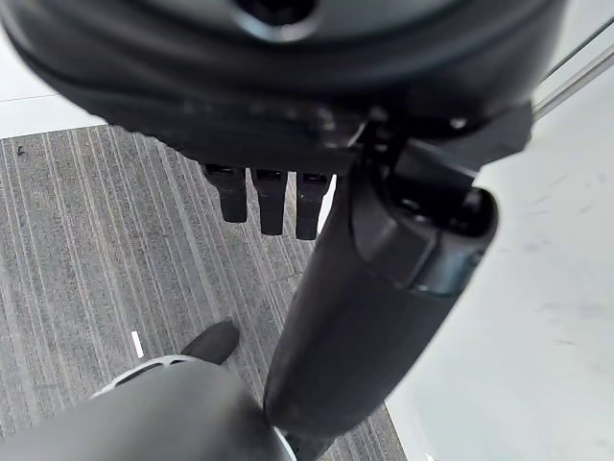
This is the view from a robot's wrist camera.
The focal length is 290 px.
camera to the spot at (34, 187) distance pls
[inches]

23.0

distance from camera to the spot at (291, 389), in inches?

3.4

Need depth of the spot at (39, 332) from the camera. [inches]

20.8

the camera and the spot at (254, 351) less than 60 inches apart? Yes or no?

yes

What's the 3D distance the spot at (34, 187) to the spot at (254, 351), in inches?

21.9

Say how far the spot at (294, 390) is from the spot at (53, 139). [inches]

32.3

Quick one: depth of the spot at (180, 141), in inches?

2.5

